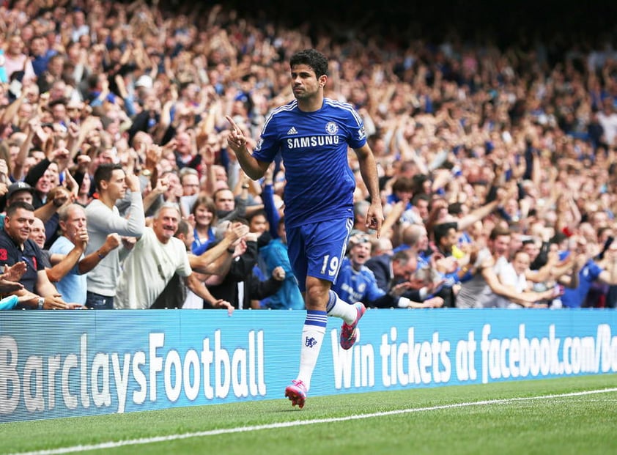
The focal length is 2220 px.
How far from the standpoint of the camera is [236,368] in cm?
2014

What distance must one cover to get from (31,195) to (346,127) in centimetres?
391

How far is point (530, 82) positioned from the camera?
209 ft

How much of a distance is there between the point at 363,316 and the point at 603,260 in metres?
12.4

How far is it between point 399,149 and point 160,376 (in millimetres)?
21267

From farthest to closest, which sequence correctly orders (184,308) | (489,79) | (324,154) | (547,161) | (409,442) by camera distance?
(489,79) → (547,161) → (184,308) → (324,154) → (409,442)

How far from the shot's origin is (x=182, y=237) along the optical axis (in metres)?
22.6

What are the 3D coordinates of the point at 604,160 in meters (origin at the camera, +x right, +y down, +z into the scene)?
(7.06, -1.61, 53.00)

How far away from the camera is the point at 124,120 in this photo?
96.4 ft

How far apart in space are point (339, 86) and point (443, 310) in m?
21.3

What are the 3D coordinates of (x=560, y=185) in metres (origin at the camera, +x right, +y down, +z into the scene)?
(5.10, -0.85, 45.00)

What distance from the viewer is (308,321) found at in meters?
16.4

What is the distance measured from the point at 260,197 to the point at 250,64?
16351mm

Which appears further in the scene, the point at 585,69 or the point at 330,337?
the point at 585,69

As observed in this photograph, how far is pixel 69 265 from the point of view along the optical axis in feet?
62.1

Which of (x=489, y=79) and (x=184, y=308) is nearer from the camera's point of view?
(x=184, y=308)

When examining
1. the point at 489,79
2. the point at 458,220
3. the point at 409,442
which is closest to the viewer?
the point at 409,442

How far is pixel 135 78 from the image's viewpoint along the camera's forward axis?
113 feet

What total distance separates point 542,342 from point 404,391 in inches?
234

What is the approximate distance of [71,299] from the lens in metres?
19.9

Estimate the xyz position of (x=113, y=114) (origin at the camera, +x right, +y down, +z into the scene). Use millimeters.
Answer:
(-2494, -1441, 28344)

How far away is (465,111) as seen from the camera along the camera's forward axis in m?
52.9
